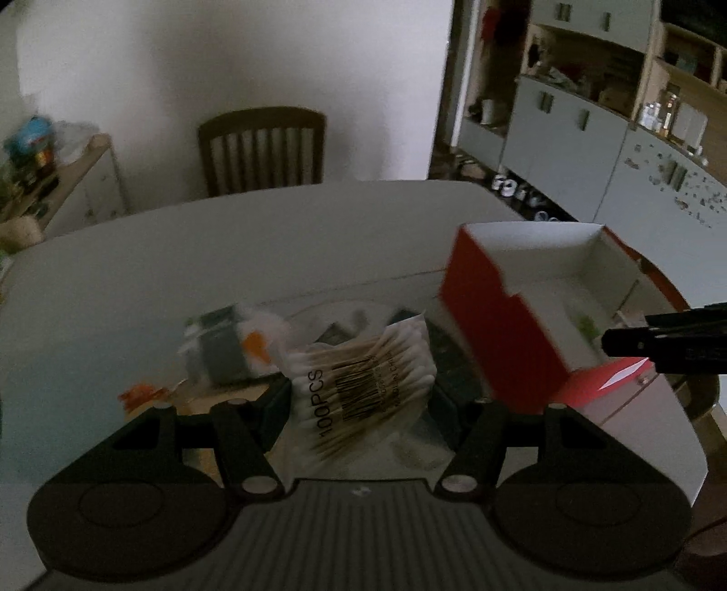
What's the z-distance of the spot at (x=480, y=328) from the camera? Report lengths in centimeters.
The spot at (x=480, y=328) sits about 33.9 cm away.
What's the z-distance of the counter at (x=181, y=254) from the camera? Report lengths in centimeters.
The counter at (x=181, y=254) sits about 46.1 cm away.
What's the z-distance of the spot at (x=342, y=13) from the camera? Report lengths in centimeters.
The spot at (x=342, y=13) sits about 85.1 cm away.
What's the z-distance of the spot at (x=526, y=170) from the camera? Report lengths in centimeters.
The spot at (x=526, y=170) sits about 222.2 cm away.
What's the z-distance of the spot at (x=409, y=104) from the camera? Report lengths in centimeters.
The spot at (x=409, y=104) sits about 118.6 cm away.
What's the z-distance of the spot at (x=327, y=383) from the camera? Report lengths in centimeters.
The spot at (x=327, y=383) sits about 13.2 cm away.
